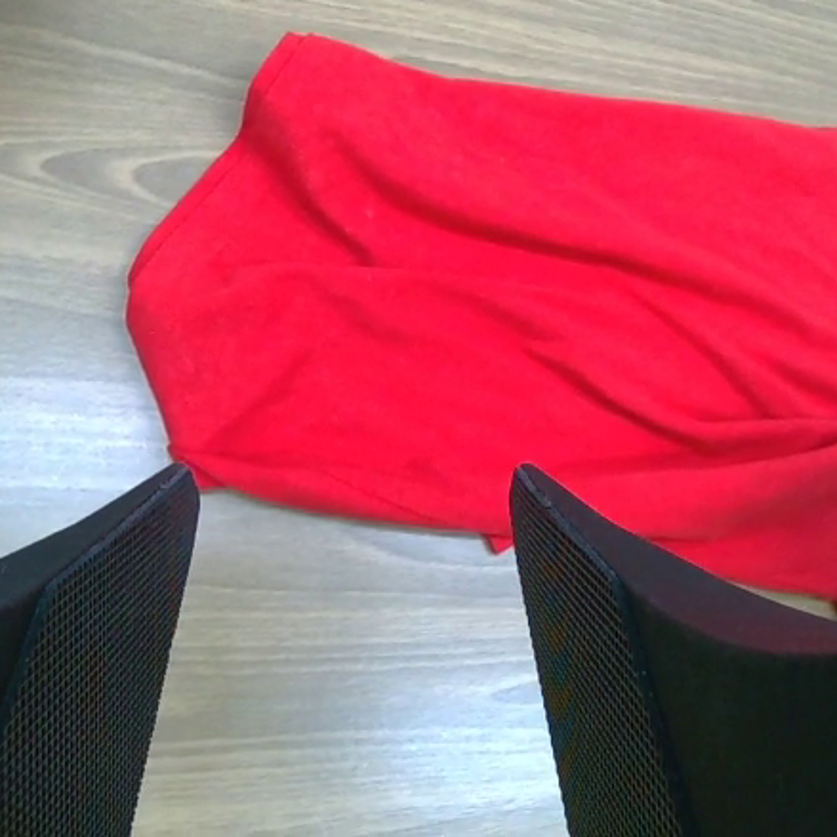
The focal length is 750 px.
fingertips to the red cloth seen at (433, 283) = 19 centimeters.
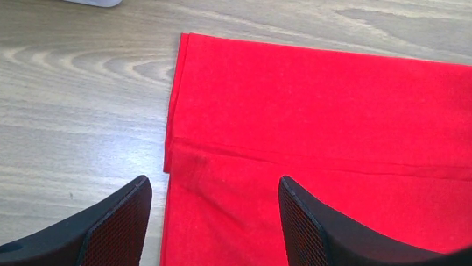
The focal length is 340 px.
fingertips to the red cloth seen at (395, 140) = 21 centimeters.
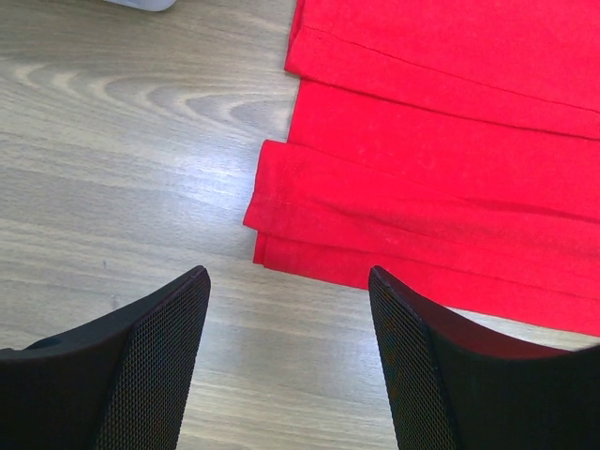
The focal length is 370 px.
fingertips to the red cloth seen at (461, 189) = 14 centimeters.
